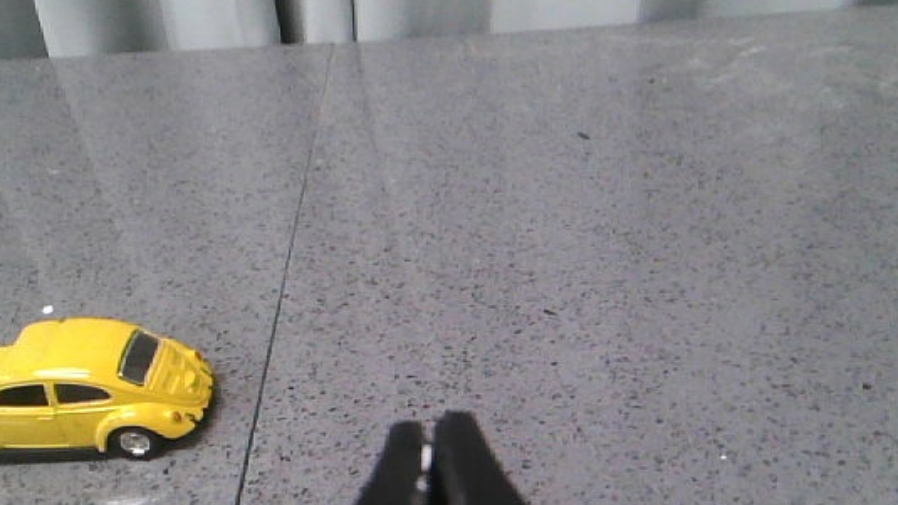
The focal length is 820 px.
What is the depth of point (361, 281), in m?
0.396
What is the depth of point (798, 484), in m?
0.285
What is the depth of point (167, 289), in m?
0.399
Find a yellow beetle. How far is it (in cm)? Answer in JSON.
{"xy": [101, 383], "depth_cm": 29.8}
